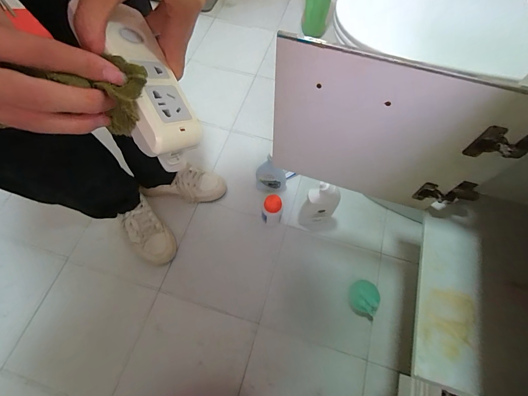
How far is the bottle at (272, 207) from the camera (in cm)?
86.0
